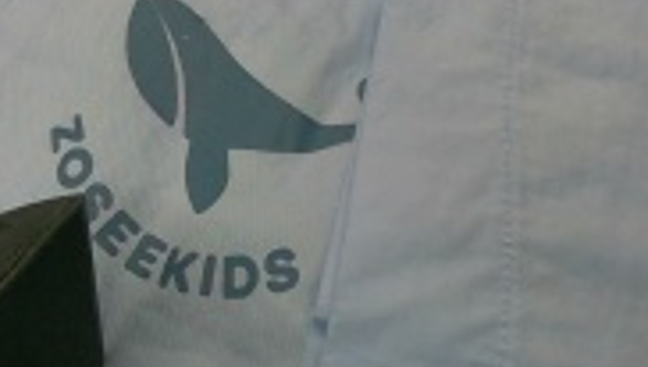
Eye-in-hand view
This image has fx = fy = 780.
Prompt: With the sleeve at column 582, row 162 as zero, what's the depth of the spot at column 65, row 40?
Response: 5.5 cm behind.

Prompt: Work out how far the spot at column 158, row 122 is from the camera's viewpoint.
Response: Roughly 39.4 cm from the viewpoint.

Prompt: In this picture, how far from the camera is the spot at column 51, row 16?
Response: Its depth is about 42.0 cm.

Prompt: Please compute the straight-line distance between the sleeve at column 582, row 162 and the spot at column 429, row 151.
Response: Close to 7.2 cm.

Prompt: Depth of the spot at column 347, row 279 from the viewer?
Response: Roughly 34.5 cm.

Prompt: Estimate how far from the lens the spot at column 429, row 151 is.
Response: Looks like 36.6 cm.

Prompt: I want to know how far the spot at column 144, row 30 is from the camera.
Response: 41.2 cm.

